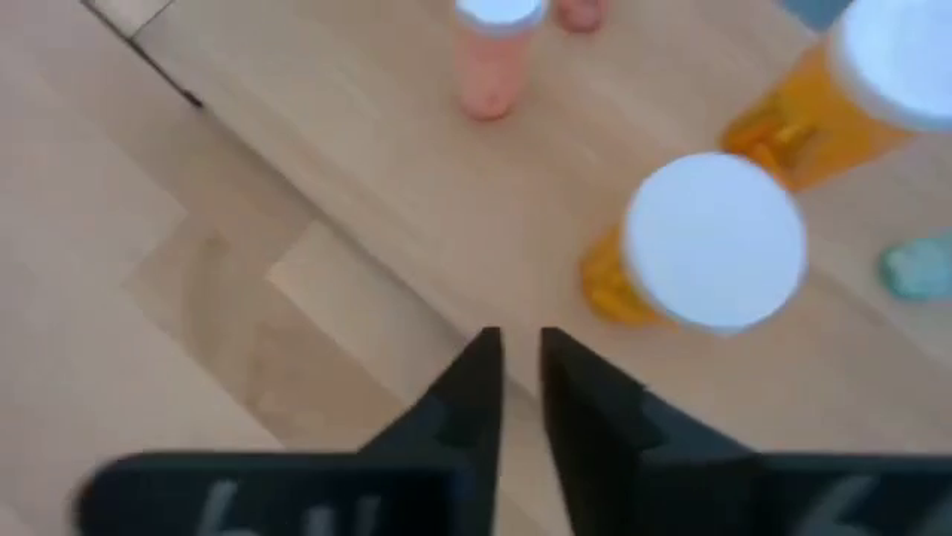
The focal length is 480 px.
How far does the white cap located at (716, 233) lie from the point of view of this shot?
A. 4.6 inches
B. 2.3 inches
A.
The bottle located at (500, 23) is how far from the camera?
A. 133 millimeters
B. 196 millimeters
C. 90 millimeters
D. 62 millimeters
A.
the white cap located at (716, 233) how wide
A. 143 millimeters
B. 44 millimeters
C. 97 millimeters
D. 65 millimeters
B.
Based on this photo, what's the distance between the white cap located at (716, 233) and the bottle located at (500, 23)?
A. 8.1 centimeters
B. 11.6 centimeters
A.
